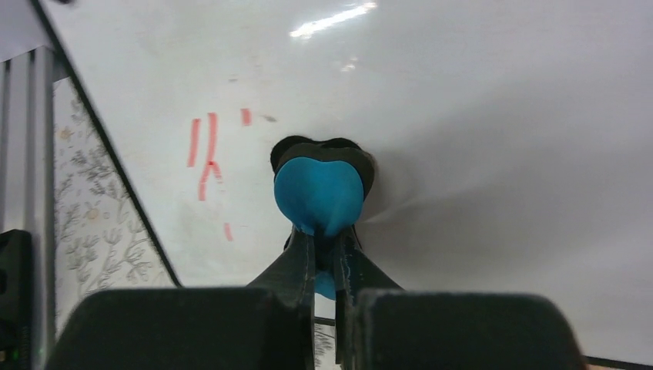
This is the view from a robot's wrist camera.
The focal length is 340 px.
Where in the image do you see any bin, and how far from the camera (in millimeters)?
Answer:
I'd need a view that shows the bin, and this one doesn't.
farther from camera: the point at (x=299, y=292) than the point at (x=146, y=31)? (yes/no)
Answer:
no
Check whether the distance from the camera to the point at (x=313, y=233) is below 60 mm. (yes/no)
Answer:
no
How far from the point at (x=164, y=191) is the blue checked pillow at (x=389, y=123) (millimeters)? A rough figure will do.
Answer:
There isn't a blue checked pillow in this view.
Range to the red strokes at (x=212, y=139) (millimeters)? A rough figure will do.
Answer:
around 144 mm
